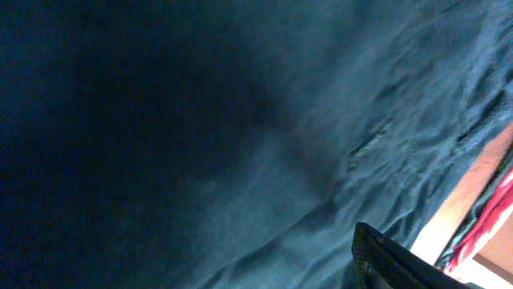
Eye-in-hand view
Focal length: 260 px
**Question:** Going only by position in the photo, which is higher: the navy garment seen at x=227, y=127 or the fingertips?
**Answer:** the navy garment seen at x=227, y=127

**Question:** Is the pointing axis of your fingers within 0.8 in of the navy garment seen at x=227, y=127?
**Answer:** no

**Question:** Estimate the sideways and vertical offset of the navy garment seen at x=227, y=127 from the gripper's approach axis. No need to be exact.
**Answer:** left 0.01 m, up 0.04 m

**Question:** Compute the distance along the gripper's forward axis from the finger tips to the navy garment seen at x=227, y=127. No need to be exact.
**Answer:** 0.02 m

